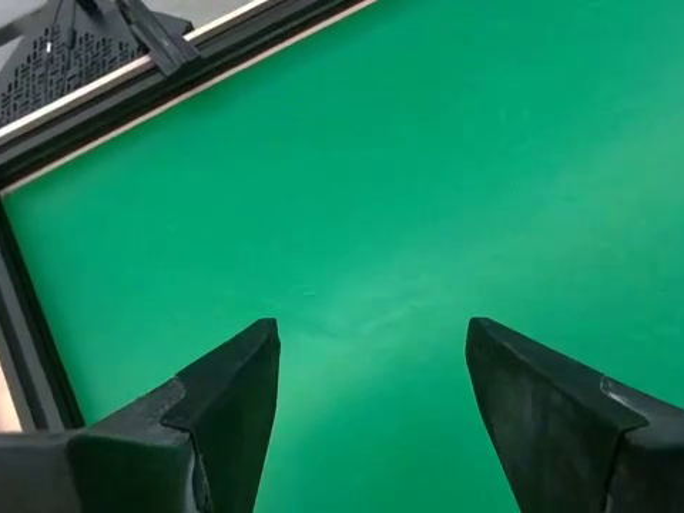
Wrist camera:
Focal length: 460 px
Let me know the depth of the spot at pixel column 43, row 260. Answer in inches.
10.9 in.
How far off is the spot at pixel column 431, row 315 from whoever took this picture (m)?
Somewhere near 0.252 m.
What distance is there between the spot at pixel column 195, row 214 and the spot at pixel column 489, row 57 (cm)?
Close to 21.2 cm.
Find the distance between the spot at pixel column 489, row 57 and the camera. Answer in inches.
It's roughly 11.8 in from the lens.
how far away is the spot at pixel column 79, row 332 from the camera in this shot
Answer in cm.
I'd say 26.3 cm.
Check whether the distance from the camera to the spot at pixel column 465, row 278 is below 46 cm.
Yes
